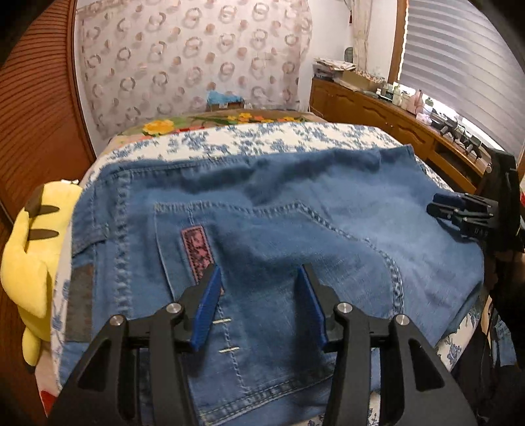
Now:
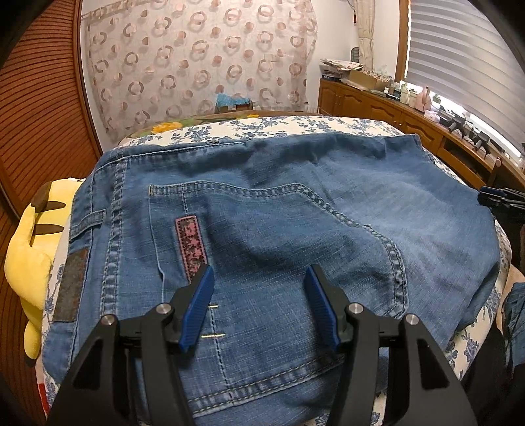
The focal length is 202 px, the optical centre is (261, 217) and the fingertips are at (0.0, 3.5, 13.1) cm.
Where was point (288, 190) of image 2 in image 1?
[289, 208]
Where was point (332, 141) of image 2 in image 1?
[330, 157]
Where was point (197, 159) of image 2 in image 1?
[200, 176]
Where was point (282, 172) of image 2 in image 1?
[282, 189]
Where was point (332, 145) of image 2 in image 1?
[330, 161]
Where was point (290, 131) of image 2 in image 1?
[287, 140]
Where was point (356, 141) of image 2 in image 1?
[353, 156]
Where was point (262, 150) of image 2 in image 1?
[264, 169]
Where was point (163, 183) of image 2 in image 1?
[168, 201]
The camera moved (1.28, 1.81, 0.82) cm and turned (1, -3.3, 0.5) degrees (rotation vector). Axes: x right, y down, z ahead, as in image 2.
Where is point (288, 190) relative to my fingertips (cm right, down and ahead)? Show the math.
In image 1: (289, 208)
Lens distortion: small
Without the rotation = (289, 208) rotated by (-1, 3.3, -0.5) degrees = (301, 211)
Disparity in y = 211 − 190 = 21 px
Pixels from centre = 211 − 217 = -6 px
Depth = (focal length × move down − pixels from centre × move ahead) / disparity = (202 × 1.81 − (-6) × 0.82) / 21 = (365.62 − (-4.92)) / 21 = 370.54 / 21 = 17.6 cm
Right of the camera = (x − centre x) × depth / focal length = (288 − 261) × 17.6 / 202 = 2.4 cm
Down from the camera = (y − centre y) × depth / focal length = (190 − 217) × 17.6 / 202 = -2.4 cm
Offset = (right, down, depth) − fingertips = (2.4, -2.4, 17.6) − (0.0, 3.5, 13.1) = (2.4, -5.9, 4.5) cm
Would closing now pinch that exact spot? no
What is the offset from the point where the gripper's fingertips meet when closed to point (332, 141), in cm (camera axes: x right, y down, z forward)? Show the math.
In image 1: (330, 157)
Lens distortion: too large to triangulate
Depth ≈ 21.0 cm
Right of the camera ≈ 8.2 cm
Down from the camera ≈ -8.8 cm
Offset = (right, down, depth) − fingertips = (8.2, -8.8, 21.0) − (0.0, 3.5, 13.1) = (8.2, -12.3, 7.9) cm
Would closing now pinch that exact spot? no
